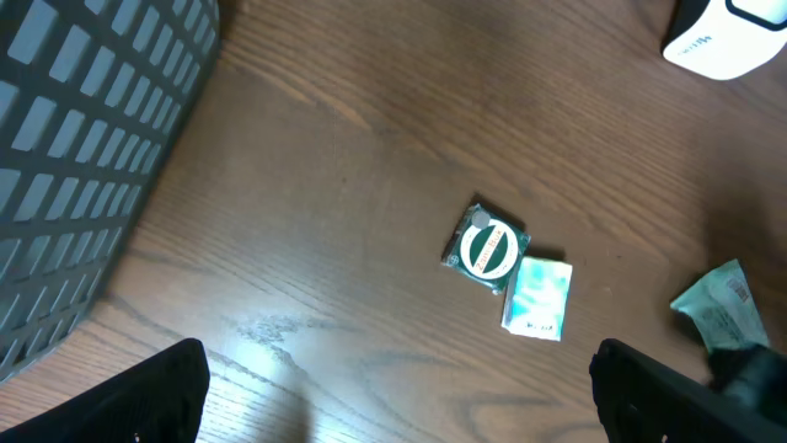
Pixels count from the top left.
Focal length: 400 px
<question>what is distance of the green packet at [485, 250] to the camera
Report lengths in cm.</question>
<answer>approximately 37.7 cm</answer>
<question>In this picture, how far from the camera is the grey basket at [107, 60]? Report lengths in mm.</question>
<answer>approximately 213 mm</answer>
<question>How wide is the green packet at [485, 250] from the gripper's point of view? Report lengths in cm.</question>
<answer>approximately 6.6 cm</answer>
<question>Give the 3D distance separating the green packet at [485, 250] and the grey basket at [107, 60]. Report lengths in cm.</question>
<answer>approximately 31.1 cm</answer>
